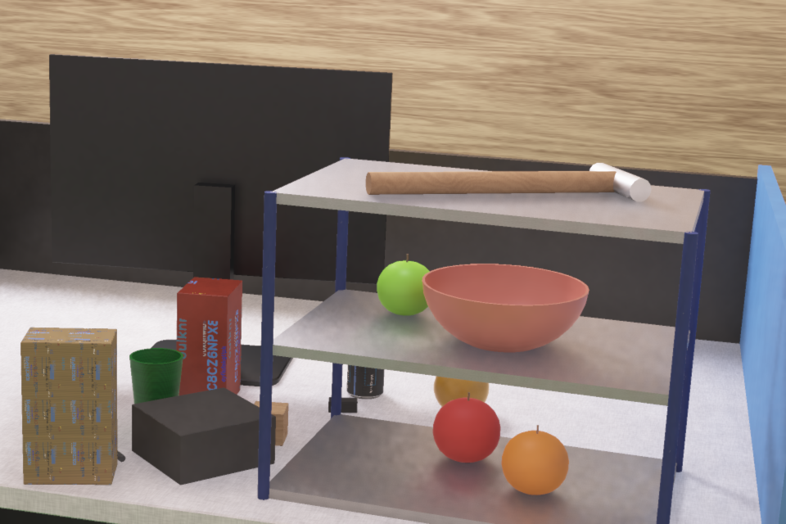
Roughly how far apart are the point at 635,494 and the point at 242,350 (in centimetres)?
72.6

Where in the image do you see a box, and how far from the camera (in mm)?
[69, 405], 1534 mm

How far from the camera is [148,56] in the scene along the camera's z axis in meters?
4.126

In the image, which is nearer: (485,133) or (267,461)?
(267,461)

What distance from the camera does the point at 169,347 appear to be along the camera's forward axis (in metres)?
2.061

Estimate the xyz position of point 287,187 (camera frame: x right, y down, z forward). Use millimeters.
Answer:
(-118, -83, 1493)

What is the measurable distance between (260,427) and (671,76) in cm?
251.0

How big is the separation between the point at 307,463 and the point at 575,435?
0.390m

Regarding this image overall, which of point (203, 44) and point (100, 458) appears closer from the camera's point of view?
point (100, 458)

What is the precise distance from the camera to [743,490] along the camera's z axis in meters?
1.633

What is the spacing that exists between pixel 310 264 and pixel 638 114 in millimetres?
2042

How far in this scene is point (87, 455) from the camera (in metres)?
1.550

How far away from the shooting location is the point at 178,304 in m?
1.796

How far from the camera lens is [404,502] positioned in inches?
59.87

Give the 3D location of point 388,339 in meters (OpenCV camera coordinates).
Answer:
(-0.005, 0.090, 1.542)

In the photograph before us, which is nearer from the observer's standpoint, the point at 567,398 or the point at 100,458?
the point at 100,458

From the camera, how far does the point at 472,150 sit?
154.72 inches

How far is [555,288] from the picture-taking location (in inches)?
62.98
